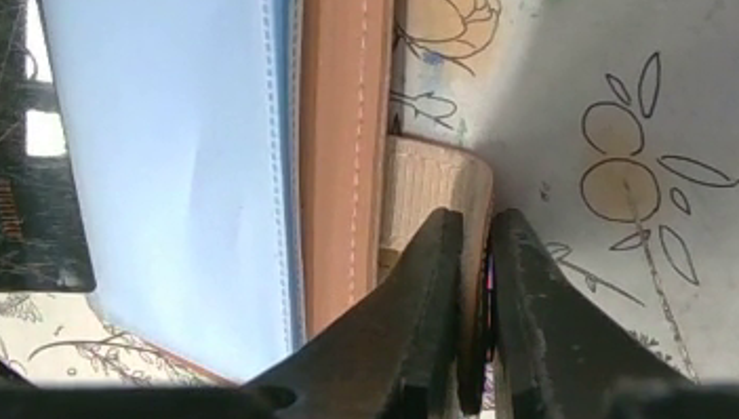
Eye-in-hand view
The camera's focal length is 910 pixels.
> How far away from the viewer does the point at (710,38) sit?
4.7 in
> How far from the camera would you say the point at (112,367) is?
9.4 in
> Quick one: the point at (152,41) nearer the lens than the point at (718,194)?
nope
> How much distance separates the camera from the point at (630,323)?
5.8 in
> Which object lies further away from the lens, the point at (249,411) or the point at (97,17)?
the point at (97,17)
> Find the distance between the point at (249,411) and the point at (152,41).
5.2 in
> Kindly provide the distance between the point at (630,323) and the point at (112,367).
5.5 in
